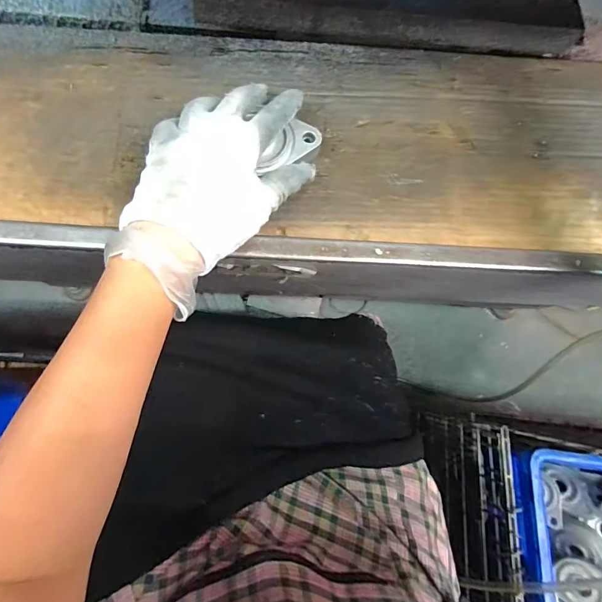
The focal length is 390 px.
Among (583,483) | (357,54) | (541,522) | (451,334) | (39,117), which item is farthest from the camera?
(451,334)

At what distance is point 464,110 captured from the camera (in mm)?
329

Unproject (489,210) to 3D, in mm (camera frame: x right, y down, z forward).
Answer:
(154, -79, 331)

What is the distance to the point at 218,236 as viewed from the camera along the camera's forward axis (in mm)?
247

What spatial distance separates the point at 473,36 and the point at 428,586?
548 mm

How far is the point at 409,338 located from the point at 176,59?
1.011 metres

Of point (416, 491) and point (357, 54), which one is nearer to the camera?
point (357, 54)

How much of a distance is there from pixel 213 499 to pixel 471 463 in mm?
495

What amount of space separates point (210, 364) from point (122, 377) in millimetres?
275

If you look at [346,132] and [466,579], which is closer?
[346,132]

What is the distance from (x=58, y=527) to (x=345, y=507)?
340 millimetres

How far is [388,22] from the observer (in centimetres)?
32.1

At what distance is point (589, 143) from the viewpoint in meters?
0.347

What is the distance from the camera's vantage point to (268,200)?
0.886ft

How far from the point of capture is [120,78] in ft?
0.978

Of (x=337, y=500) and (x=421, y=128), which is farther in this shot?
(x=337, y=500)

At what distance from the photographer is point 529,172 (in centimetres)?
33.9

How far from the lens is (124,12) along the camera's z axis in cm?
32.8

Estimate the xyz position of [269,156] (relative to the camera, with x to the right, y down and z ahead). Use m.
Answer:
(-0.026, -0.114, 0.285)

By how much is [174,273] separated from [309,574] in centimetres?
32.9

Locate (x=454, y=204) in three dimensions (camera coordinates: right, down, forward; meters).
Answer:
(0.124, -0.084, 0.326)

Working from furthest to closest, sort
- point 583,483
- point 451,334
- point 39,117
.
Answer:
point 451,334
point 583,483
point 39,117

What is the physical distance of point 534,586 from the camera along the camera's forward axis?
0.675m
